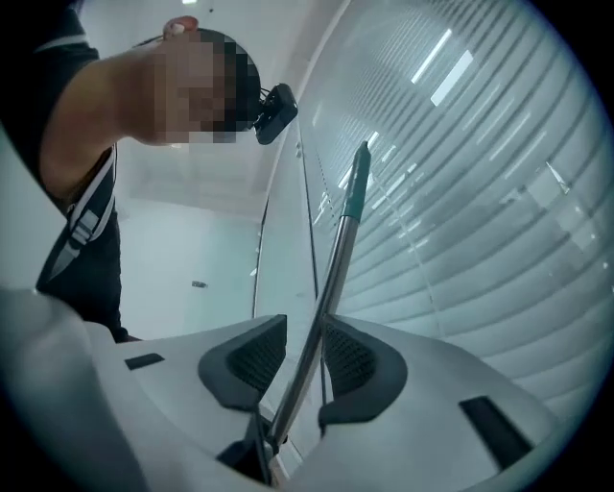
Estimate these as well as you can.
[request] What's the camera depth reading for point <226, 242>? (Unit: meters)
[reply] The depth of point <226, 242> is 2.41 m.
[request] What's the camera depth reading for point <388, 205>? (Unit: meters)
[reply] The depth of point <388, 205> is 0.15 m.
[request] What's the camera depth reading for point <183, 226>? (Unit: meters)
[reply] The depth of point <183, 226> is 2.13 m.
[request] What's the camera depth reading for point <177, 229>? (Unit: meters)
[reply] The depth of point <177, 229> is 2.05 m.
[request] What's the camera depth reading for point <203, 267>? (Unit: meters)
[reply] The depth of point <203, 267> is 2.00 m.
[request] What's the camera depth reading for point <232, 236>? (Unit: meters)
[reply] The depth of point <232, 236> is 2.52 m.
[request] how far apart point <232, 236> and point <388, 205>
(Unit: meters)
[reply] Measured point to point, point <232, 236> and point <388, 205> are 2.78 m apart.
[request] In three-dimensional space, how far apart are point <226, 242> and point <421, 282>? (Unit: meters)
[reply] From point <226, 242> to point <421, 282> it is 2.76 m.
